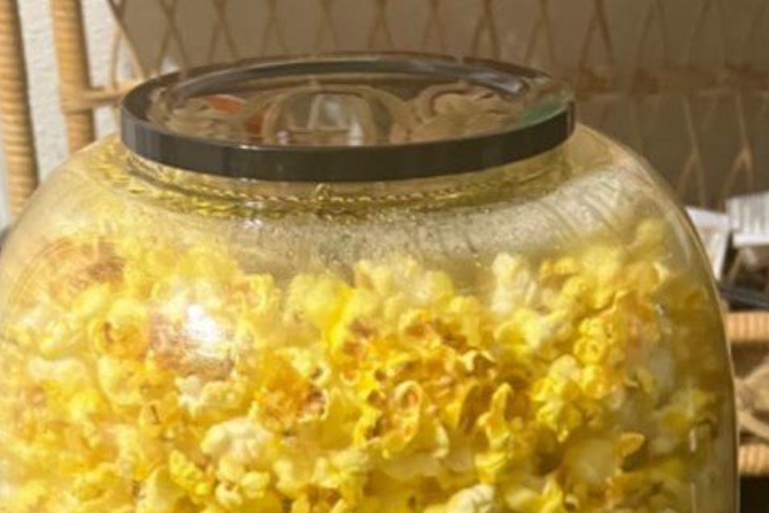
(1) Figure out the length of the black lid rim.
Solution: around 13.5 centimeters
(2) How much distance separates the camera from the black lid rim?
Solution: around 63.7 centimeters
